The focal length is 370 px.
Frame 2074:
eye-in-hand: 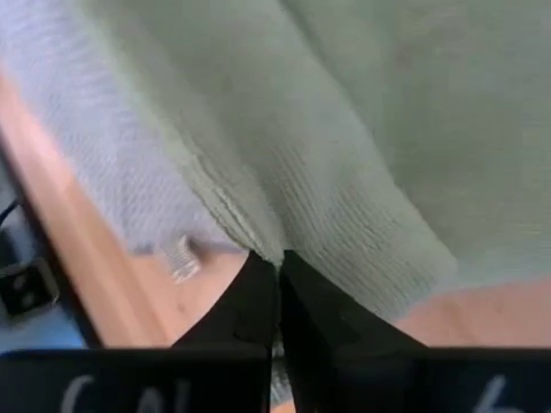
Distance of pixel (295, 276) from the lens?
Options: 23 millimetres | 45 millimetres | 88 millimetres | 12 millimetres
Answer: 88 millimetres
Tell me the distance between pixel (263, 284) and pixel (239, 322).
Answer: 18 millimetres
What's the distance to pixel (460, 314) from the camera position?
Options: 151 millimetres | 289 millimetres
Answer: 151 millimetres
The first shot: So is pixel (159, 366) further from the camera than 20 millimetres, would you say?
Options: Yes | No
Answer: Yes
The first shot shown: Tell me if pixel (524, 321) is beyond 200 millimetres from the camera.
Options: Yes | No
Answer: No
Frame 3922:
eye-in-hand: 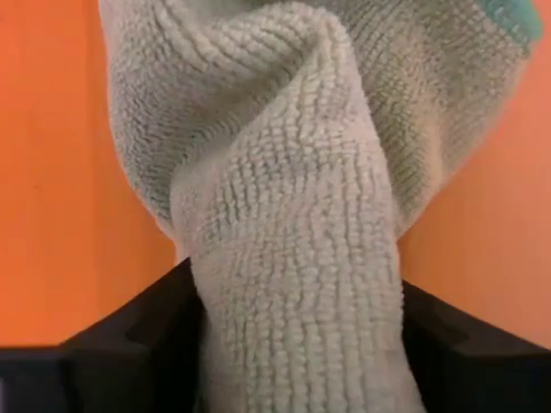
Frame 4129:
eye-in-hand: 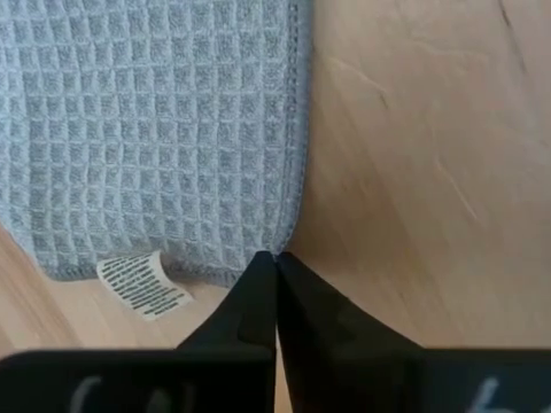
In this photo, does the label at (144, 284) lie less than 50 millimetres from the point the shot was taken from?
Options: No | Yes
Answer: No
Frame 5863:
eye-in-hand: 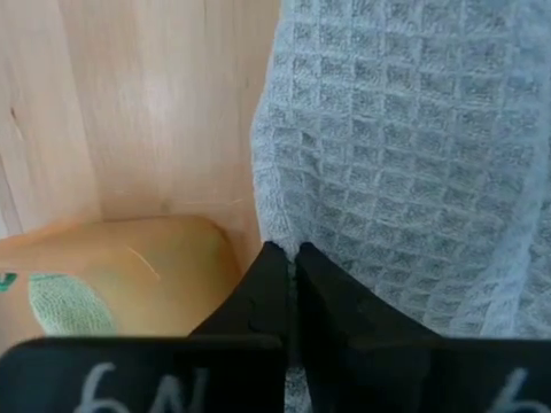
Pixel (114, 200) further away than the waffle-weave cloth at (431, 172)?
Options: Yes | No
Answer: Yes
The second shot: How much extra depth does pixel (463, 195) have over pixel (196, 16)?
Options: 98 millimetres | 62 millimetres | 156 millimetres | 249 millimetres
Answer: 62 millimetres
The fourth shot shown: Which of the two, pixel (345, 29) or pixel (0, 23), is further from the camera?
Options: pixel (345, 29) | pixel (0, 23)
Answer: pixel (0, 23)
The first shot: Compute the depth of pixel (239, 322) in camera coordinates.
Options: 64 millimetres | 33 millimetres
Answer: 64 millimetres
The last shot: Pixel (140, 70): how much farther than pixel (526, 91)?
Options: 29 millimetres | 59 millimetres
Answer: 59 millimetres
